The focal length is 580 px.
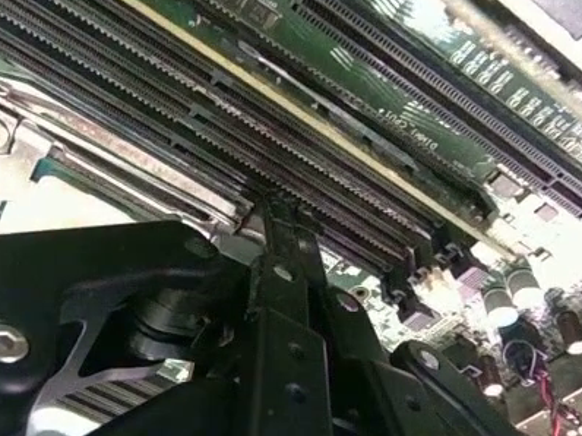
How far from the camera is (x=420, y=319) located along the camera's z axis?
0.525 feet

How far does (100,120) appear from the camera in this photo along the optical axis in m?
0.147

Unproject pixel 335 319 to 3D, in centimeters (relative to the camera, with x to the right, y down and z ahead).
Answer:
(0.9, 2.0, 11.6)

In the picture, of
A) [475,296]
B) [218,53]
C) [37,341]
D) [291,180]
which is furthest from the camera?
[475,296]

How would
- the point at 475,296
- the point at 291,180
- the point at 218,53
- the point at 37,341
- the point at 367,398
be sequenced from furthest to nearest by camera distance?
the point at 475,296, the point at 291,180, the point at 218,53, the point at 367,398, the point at 37,341

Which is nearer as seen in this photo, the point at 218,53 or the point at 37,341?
the point at 37,341

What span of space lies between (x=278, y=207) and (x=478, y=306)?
0.073 metres

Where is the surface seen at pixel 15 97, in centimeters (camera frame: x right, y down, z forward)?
(-7.0, -3.1, 14.4)

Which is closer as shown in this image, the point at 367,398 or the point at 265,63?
the point at 367,398

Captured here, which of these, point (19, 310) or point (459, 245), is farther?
point (459, 245)

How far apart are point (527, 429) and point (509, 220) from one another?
0.251 ft

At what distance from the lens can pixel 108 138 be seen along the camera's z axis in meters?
0.150

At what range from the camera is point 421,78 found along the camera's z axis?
130 millimetres

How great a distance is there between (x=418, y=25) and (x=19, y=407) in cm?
11.2

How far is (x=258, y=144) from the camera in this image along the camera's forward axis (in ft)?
0.490

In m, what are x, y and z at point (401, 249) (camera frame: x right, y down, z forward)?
(0.030, 0.009, 0.165)

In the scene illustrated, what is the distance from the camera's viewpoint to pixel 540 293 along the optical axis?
6.55 inches

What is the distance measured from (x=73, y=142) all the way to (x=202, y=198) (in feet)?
0.122

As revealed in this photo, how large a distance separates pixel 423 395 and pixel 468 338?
100 mm

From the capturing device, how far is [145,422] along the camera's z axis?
0.071 m

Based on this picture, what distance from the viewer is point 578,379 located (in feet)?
0.593

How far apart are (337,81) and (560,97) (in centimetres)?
8.0

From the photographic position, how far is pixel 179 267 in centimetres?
10.6
